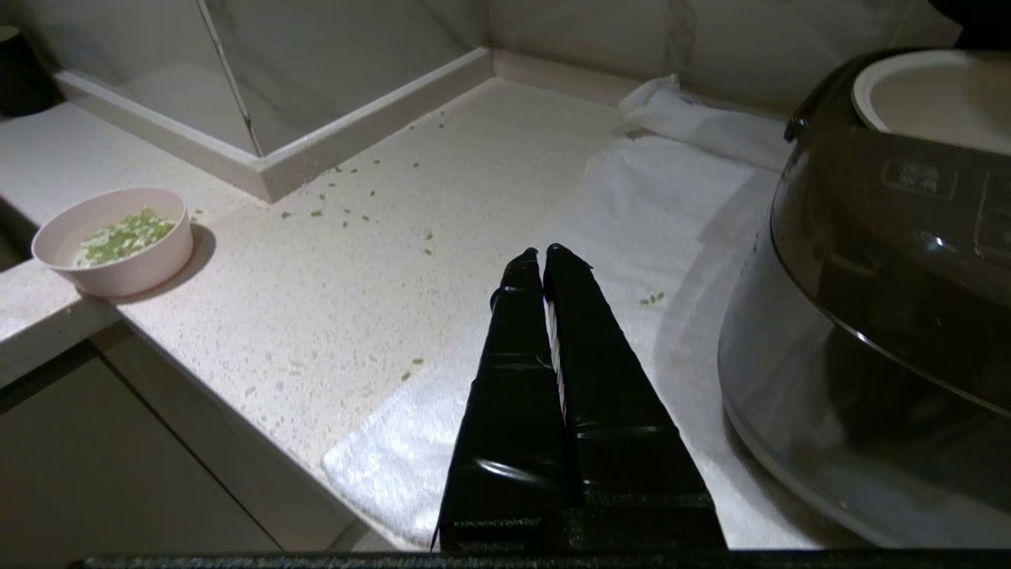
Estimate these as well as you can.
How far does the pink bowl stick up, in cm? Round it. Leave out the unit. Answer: 4
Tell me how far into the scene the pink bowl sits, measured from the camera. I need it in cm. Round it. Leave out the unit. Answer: 46
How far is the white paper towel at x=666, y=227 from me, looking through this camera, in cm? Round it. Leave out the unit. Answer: 49
